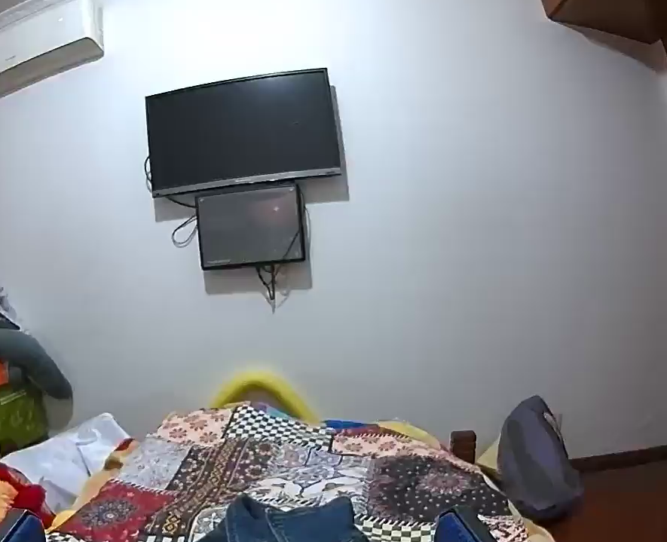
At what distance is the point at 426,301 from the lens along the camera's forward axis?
1815 mm

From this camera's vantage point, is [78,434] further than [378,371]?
No

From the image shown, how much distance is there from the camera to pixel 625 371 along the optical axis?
5.960 ft

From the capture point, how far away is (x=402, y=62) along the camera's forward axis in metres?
1.808

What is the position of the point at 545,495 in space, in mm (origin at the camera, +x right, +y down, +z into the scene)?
(837, 769, 1464)

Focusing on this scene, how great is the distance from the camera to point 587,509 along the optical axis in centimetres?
150.4

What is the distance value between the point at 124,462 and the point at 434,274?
1337mm

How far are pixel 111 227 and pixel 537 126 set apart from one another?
1.872m

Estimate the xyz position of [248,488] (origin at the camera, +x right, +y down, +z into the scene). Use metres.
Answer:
(-0.143, 0.381, 0.743)

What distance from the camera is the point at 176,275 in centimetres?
181.9

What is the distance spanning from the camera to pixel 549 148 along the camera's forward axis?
1.811 m

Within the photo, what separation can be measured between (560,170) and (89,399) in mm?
2319

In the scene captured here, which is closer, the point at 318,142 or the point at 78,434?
the point at 78,434

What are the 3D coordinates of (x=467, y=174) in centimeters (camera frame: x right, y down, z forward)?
(54.9, -40.4, 180.9)

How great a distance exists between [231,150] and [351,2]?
0.881 metres

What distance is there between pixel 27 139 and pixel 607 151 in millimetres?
2662

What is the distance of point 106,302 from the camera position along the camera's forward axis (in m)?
1.817

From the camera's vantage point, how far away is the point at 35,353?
64.58 inches

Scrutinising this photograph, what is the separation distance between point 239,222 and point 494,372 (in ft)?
3.871

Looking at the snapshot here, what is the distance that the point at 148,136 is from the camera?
5.710 ft
